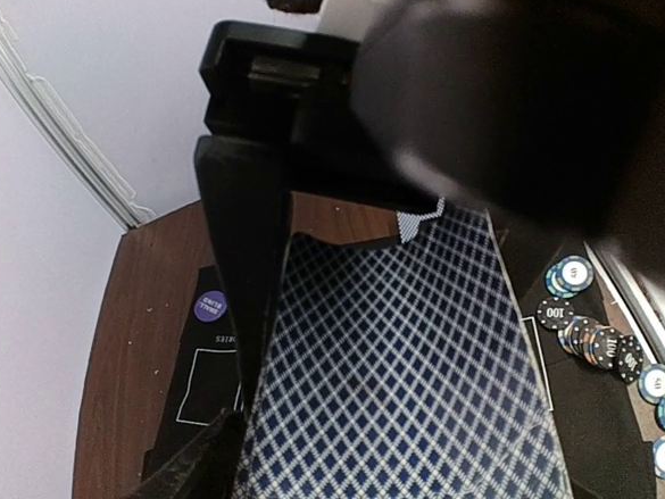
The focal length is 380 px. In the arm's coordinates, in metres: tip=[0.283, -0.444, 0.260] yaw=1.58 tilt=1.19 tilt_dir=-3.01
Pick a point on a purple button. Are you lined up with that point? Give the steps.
Purple button: at (212, 305)
Where the gripper would land if lowered straight down: (361, 432)
Gap right in the picture ≈ -0.275 m
Gap up in the picture ≈ 0.221 m
Picture right, in the arm's axes = (cos(yaw), sin(yaw)) = (cos(1.58), sin(1.58)) = (-0.009, 1.000)
Picture up, in the arm's axes = (-sin(yaw), cos(yaw)) = (-1.000, -0.009)
Move = gap right × picture right + gap up × picture up = -0.275 × (-0.009, 1.000) + 0.221 × (-1.000, -0.009) = (-0.219, -0.277) m
New position = tip + move = (0.283, -0.444) + (-0.219, -0.277) = (0.064, -0.721) m
Length of the move = √((-0.219)² + (-0.277)²) = 0.353 m
Lined up (within 0.02 m)? 0.353 ≥ 0.02, so no
